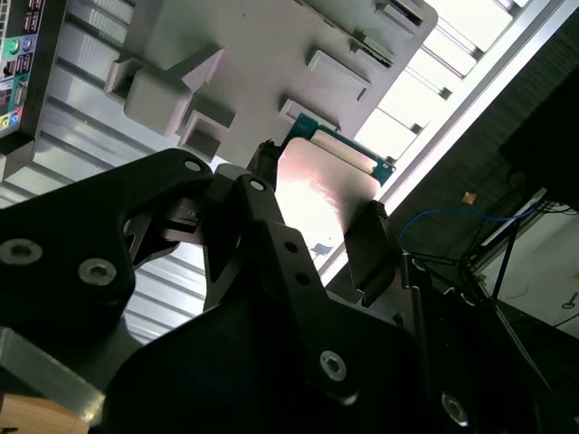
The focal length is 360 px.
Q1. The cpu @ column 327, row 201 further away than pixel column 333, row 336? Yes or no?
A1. Yes

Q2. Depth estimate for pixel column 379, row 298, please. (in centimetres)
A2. 12.0

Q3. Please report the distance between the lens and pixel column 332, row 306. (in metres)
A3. 0.076

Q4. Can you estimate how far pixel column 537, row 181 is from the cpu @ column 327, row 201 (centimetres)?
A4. 114.5

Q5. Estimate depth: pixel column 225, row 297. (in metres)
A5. 0.095

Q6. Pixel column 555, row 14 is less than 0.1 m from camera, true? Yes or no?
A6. No

